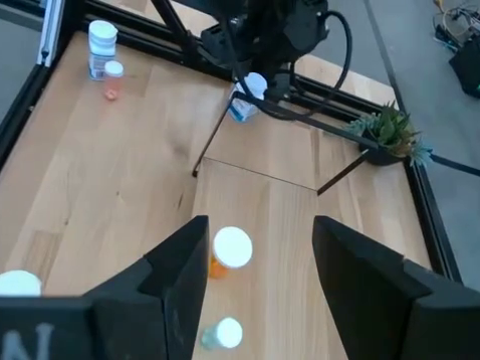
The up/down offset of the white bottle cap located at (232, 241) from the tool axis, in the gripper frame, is 13.5 cm down.
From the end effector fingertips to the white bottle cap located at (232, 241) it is 25.5 cm.
